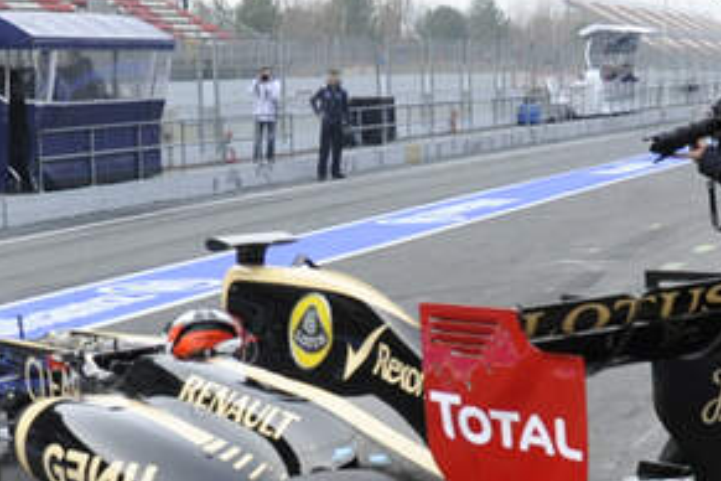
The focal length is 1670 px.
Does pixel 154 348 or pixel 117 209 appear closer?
pixel 154 348

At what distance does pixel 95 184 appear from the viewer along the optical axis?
27494 mm

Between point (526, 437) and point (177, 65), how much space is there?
27.4 meters

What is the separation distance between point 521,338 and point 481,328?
149 mm

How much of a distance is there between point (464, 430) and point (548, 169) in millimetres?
27302

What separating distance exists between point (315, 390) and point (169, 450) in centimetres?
56

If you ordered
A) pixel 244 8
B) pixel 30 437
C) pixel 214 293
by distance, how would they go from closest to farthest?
pixel 30 437 < pixel 214 293 < pixel 244 8

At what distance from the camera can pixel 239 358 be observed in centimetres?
626

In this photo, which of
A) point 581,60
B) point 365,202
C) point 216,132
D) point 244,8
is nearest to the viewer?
point 365,202

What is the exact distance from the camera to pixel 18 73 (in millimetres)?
26026

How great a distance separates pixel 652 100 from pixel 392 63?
23.3 metres

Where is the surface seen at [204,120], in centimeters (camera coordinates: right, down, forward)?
(-296, -227, 3206)

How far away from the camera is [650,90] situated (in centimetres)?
6008

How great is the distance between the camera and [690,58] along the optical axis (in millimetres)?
68687

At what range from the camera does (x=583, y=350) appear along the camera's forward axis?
4.41 meters

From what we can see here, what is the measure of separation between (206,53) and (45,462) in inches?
1070

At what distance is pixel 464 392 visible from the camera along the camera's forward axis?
449cm

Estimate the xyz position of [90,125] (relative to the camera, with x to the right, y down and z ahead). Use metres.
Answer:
(-4.40, -1.87, 27.62)

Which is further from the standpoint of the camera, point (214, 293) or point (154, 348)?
point (214, 293)

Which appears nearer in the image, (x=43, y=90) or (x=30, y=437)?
(x=30, y=437)

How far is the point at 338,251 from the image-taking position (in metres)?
18.2

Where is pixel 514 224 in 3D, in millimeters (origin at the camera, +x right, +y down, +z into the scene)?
(1897, -197, 20687)

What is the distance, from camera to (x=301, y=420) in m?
5.32
